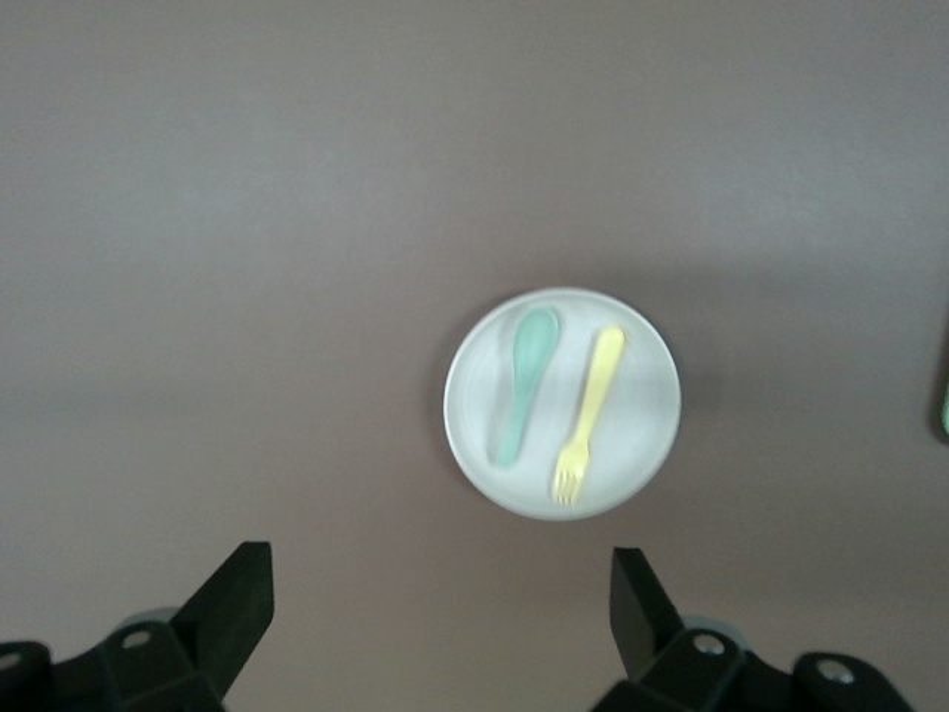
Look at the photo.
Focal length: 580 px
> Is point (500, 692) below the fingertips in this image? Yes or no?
Yes.
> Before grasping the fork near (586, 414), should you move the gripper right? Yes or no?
Yes.
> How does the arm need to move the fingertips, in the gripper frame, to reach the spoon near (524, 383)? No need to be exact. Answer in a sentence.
You'd move 0.05 metres right, 0.02 metres up and 0.33 metres forward.
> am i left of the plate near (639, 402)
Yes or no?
Yes.
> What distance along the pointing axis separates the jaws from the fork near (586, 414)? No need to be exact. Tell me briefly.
About 0.34 metres along the axis.
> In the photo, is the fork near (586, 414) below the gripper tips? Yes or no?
No.
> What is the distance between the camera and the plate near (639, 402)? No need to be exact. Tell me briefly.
About 0.50 metres from the camera.
